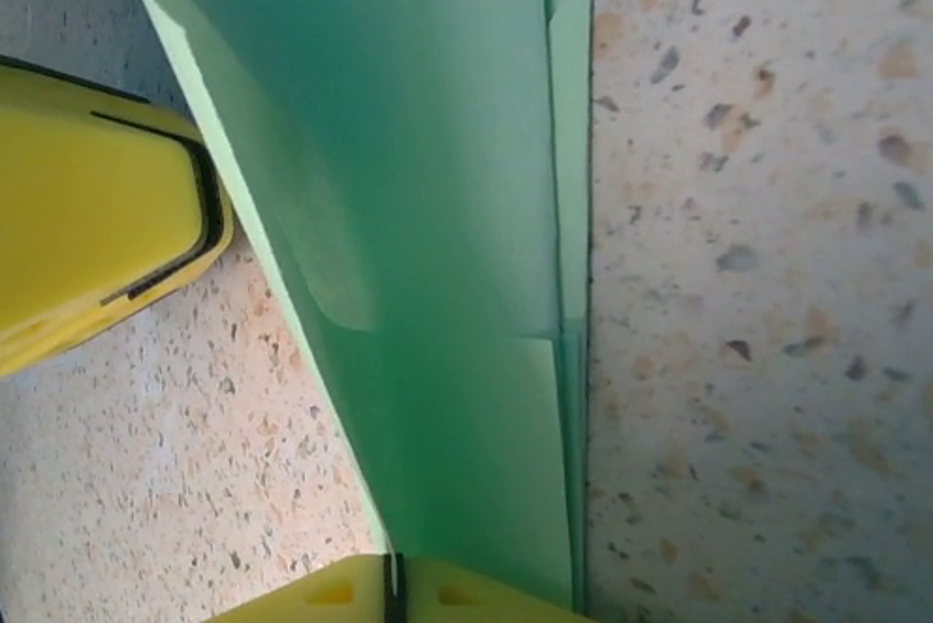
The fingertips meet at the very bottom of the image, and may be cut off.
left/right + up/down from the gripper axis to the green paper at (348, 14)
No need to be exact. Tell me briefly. It's 1 cm to the left and 7 cm up.
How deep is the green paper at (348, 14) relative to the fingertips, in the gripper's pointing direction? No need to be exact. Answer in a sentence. To be level with the green paper at (348, 14), the gripper must still advance 3 cm.
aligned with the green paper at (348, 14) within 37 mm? No.
